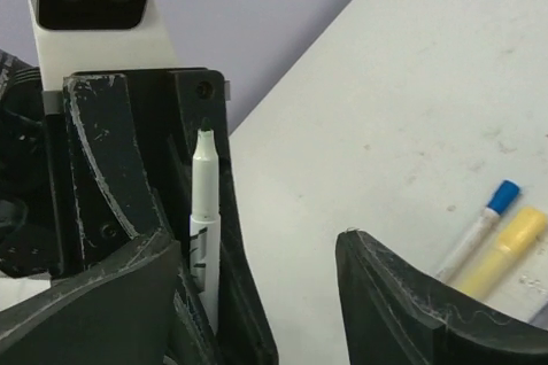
[request] Moving forward 15 centimetres along where it's aimed, does the hand stay short of the blue cap?
[a] Yes
[b] No
[reply] [a]
[request] Moving forward 30 centimetres along where it's aimed, does the hand stay short of the yellow marker at (517, 237)?
[a] Yes
[b] No
[reply] [b]
[request] how far is the yellow marker at (517, 237) off the gripper centerline, left or right?
[a] right 21.3 centimetres
[b] left 21.3 centimetres
[reply] [a]
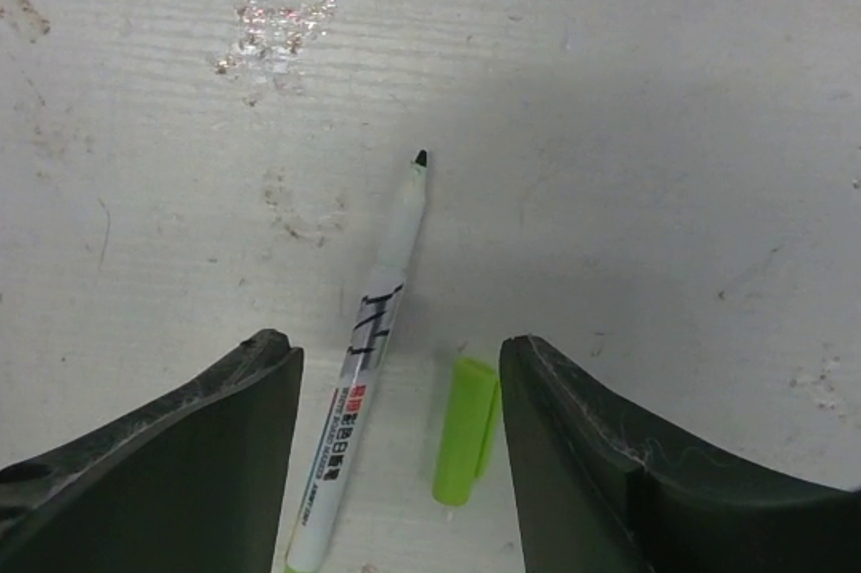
[request] how far is the green cap at (475, 387) off the gripper centerline, left or right?
[a] right 2.0 centimetres
[b] left 2.0 centimetres
[reply] [a]
